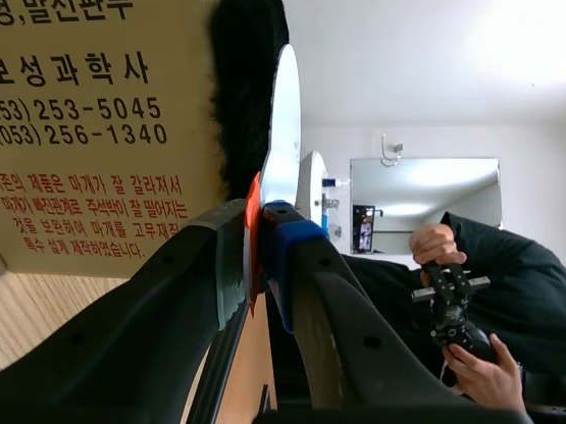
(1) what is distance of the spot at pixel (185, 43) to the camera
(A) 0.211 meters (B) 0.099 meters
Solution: (B) 0.099 meters
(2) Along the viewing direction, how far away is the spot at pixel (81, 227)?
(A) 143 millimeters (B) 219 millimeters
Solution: (A) 143 millimeters
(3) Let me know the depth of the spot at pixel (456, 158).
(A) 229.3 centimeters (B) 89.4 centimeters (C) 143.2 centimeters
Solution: (A) 229.3 centimeters
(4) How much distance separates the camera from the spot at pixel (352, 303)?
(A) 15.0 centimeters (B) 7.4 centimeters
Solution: (B) 7.4 centimeters
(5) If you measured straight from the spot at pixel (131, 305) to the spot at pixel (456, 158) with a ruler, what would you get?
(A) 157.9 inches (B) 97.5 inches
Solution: (B) 97.5 inches
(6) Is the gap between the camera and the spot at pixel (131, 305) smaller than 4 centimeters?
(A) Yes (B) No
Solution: (B) No
